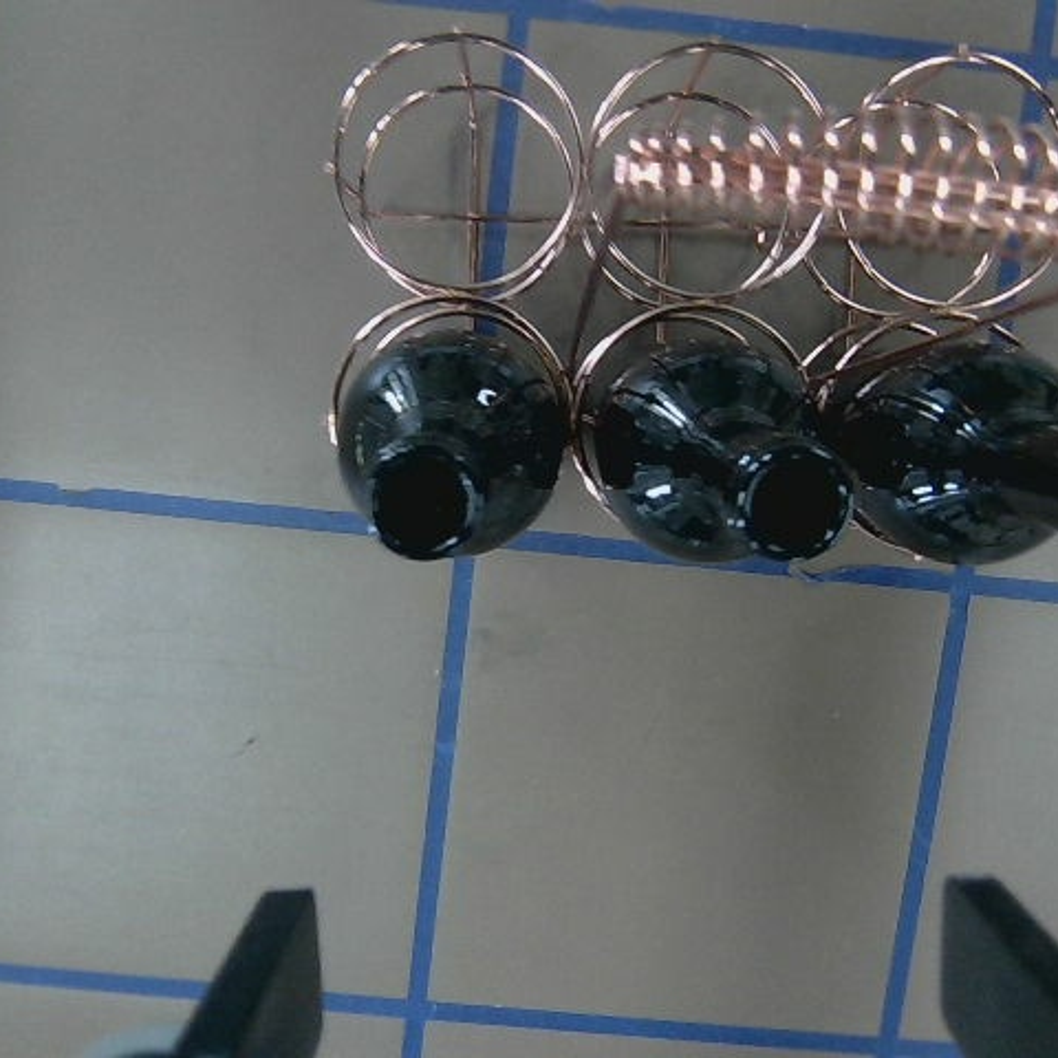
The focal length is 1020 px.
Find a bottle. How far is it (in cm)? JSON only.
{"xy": [975, 452], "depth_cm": 29.5}
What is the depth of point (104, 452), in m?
0.469
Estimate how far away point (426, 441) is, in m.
0.221
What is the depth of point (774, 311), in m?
0.466
